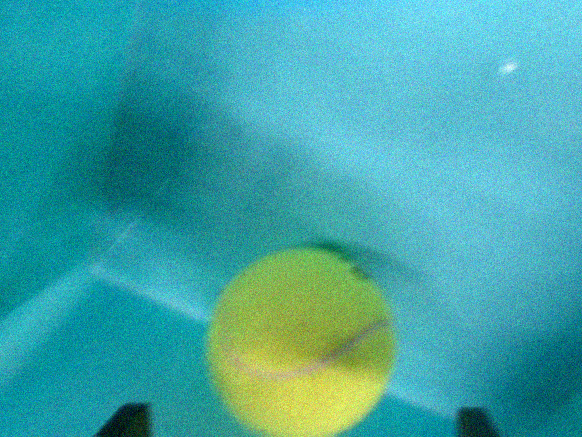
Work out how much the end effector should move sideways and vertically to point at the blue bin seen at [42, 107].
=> Approximately 0.071 m left and 0.095 m up.
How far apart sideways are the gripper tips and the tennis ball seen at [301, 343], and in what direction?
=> Around 0.003 m left.
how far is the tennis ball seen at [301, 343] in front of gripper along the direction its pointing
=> About 0.008 m.
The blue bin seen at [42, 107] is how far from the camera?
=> It's about 0.141 m away.
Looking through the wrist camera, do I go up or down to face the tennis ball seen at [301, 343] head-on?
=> The answer is up.
